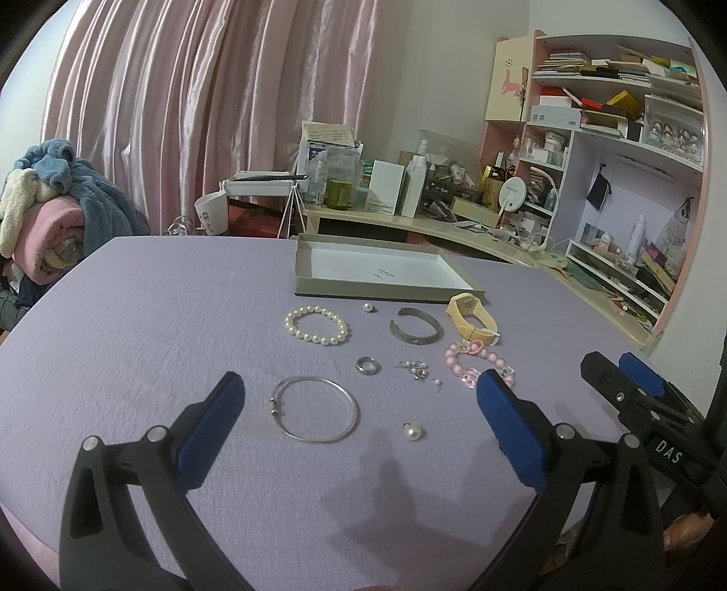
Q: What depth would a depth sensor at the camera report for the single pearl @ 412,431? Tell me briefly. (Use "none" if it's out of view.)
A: The depth at the single pearl @ 412,431 is 8.0 inches.
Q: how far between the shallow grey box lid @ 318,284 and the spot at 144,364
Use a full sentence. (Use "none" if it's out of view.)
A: The direct distance between the shallow grey box lid @ 318,284 and the spot at 144,364 works out to 9.2 inches.
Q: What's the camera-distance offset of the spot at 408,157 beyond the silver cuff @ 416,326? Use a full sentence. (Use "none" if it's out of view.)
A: Along the optical axis, the spot at 408,157 is offset behind the silver cuff @ 416,326 by 32.4 inches.
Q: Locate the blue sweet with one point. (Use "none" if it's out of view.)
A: none
